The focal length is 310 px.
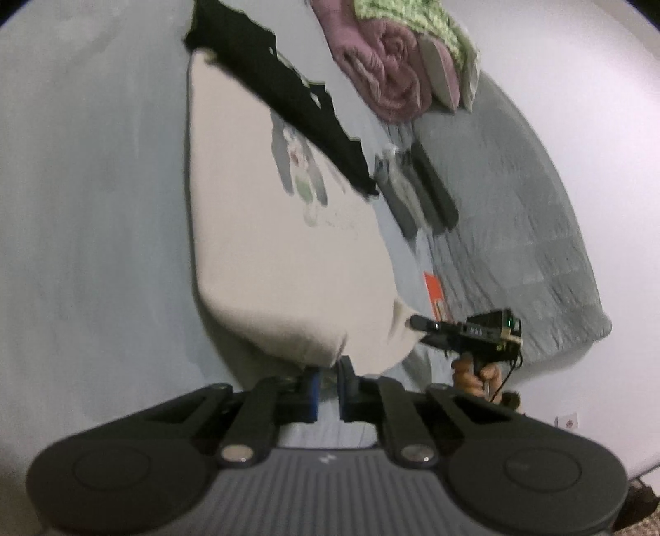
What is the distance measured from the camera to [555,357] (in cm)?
88.9

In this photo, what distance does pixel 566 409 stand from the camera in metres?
0.84

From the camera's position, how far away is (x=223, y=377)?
0.15 metres

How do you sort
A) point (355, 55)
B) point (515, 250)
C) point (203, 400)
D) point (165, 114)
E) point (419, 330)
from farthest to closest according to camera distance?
point (515, 250) → point (355, 55) → point (419, 330) → point (165, 114) → point (203, 400)

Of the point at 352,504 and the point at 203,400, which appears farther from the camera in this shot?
the point at 203,400

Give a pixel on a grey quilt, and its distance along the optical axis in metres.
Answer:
[515,215], 0.976 metres

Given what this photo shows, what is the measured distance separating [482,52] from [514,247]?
1279mm

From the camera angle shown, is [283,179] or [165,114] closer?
[165,114]

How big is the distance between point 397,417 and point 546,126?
1614mm

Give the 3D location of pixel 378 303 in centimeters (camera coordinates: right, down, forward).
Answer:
(6.5, 1.5, 39.1)

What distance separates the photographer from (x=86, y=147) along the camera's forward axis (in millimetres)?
96

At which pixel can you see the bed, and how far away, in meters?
[83, 207], 0.094 meters

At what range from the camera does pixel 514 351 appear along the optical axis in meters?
0.40

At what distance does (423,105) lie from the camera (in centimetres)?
109.8

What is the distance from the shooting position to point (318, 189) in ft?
1.07

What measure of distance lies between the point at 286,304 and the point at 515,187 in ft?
3.86

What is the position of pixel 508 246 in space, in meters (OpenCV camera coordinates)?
(0.645, -0.158, 0.955)

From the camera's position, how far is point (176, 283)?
0.444ft

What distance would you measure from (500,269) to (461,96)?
79.9cm

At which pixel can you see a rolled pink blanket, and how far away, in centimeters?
(387,71), 91.6 centimeters
